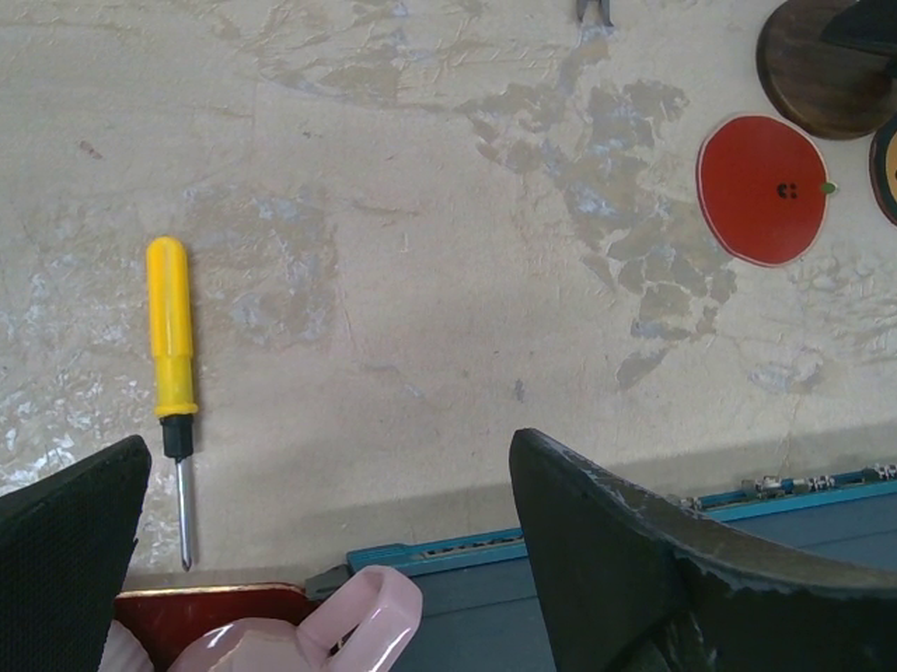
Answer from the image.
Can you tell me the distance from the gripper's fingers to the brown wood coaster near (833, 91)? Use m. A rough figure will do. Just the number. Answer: 0.38
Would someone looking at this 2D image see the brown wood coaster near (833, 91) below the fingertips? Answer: no
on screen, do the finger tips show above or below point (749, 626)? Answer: above
